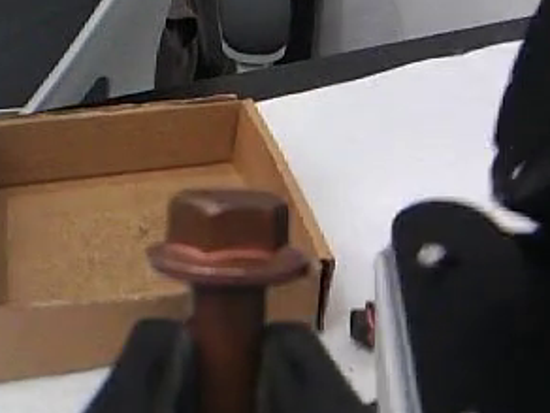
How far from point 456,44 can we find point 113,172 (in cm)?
29.7

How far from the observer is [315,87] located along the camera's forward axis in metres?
0.627

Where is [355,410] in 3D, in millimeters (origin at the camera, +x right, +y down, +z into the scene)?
(8, 20, 95)

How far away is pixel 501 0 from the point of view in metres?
1.247

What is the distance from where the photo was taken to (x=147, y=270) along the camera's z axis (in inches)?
17.67

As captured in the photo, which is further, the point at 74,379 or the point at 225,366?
the point at 74,379

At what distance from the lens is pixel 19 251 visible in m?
0.457

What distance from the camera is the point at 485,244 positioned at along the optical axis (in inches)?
7.41

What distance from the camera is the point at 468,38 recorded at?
2.277ft

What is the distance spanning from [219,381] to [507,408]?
8.2 centimetres

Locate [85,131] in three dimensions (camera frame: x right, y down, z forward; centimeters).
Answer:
(-10.5, -4.1, 50.6)

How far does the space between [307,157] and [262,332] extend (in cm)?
43.7

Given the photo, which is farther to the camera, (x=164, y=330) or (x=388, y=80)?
(x=388, y=80)

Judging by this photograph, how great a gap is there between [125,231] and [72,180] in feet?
0.198

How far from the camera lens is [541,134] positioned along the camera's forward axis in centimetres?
17.6

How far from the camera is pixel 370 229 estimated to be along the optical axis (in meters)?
0.488
